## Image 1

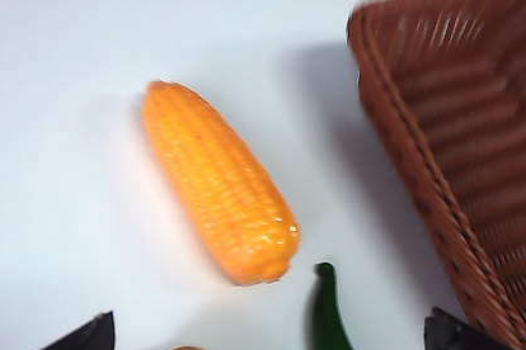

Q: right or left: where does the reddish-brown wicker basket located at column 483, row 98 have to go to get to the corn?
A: left
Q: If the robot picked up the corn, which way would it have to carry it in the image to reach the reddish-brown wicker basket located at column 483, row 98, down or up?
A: up
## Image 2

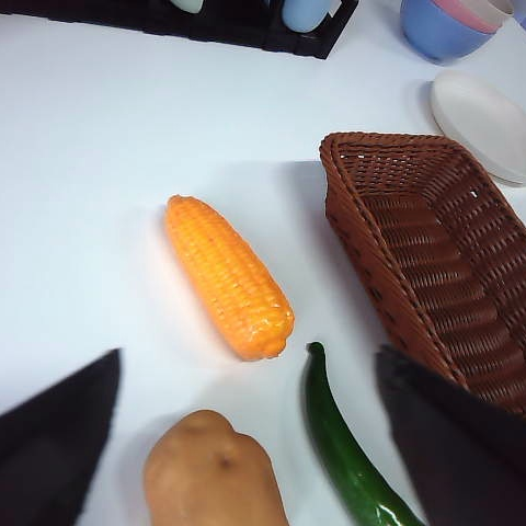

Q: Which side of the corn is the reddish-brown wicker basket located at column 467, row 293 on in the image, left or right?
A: right
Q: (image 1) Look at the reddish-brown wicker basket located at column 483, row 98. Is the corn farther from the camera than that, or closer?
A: closer
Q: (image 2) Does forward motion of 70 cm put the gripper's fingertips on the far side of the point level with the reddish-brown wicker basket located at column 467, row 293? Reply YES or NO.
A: YES
